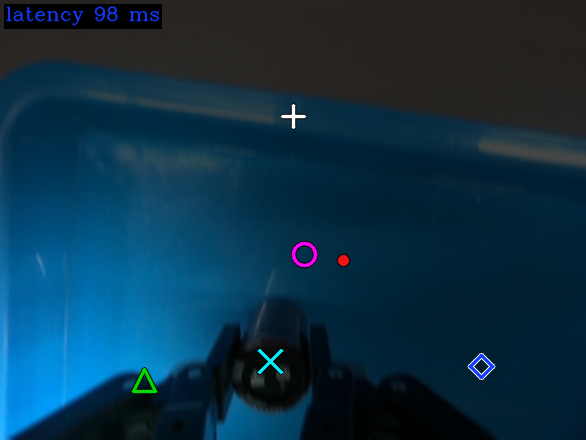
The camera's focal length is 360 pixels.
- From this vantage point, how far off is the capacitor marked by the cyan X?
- Approximately 13.0 centimetres
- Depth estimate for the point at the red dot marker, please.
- Approximately 17.6 centimetres
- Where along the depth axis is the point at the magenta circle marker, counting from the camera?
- Approximately 17.6 centimetres
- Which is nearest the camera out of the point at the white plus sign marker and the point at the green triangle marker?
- The point at the green triangle marker
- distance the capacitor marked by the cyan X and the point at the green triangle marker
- Approximately 4.3 centimetres
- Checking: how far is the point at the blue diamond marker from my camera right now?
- Approximately 18.2 centimetres
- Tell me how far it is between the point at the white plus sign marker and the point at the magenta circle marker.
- Approximately 6.9 centimetres
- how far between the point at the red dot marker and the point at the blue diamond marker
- Approximately 9.2 centimetres
